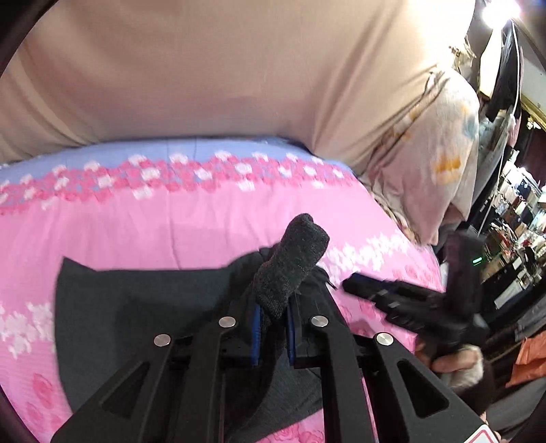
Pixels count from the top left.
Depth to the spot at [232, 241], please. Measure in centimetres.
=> 29.3 centimetres.
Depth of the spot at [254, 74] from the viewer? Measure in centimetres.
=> 33.4 centimetres.
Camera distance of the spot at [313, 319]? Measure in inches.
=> 3.1 inches.
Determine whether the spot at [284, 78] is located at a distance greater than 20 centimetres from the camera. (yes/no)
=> Yes.
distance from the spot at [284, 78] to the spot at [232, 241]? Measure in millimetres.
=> 360 millimetres.
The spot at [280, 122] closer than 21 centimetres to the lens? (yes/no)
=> No.
